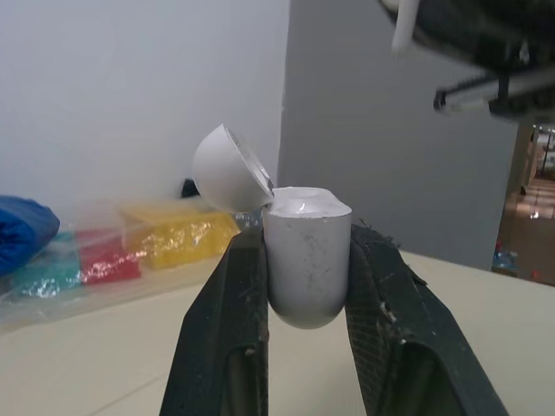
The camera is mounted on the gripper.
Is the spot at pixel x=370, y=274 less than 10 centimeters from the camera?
Yes
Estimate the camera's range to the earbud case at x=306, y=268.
7.7 centimeters or so.
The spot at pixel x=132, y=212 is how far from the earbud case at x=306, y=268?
~51.5 centimeters
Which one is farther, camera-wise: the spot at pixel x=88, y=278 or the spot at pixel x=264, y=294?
That's the spot at pixel x=88, y=278.
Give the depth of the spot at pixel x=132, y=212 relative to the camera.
Its depth is about 54.0 centimeters.
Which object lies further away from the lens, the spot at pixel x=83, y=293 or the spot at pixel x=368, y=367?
That would be the spot at pixel x=83, y=293.
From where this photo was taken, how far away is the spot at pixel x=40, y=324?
The camera is 35.8 centimeters from the spot at pixel x=40, y=324.
